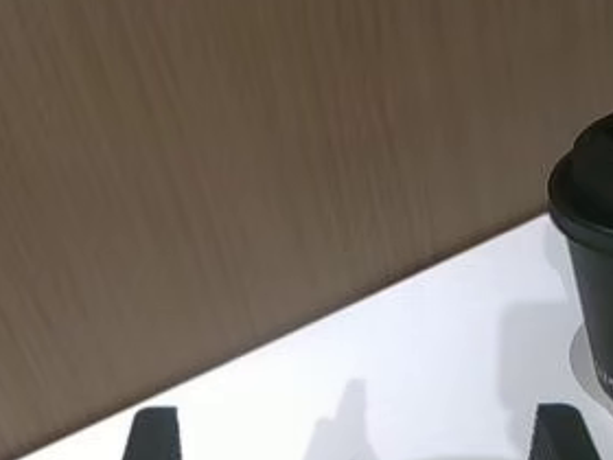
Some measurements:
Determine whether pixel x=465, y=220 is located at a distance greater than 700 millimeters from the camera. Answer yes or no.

no

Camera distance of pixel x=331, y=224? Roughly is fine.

roughly 416 millimeters

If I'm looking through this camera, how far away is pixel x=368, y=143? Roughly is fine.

roughly 408 millimeters

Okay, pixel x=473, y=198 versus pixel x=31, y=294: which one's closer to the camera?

pixel x=31, y=294

